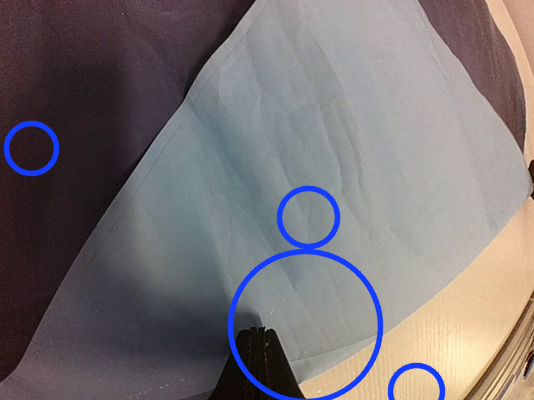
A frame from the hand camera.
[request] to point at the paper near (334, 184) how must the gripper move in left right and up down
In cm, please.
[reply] 2.9 centimetres to the right, 4.3 centimetres up.
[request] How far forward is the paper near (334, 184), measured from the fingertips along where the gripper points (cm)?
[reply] Roughly 3.9 centimetres.
